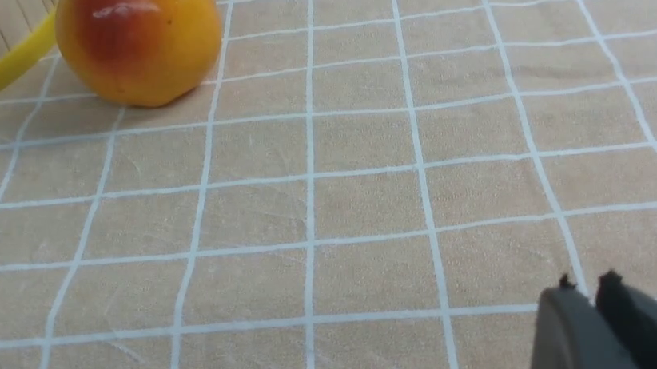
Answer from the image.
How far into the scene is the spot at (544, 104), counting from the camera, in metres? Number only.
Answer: 0.310
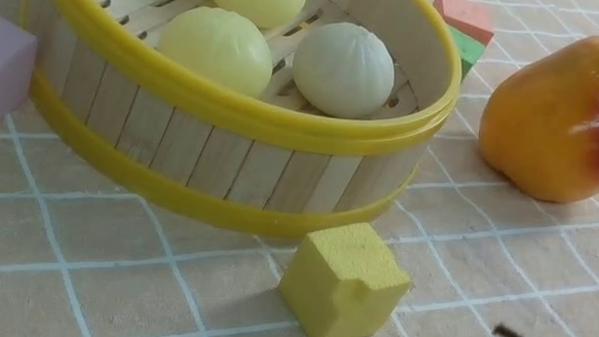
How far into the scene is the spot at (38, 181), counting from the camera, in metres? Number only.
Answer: 0.385
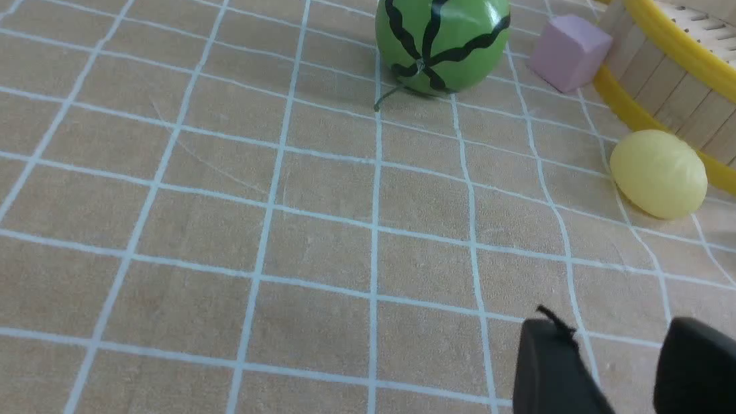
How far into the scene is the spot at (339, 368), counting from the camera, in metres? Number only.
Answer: 0.218
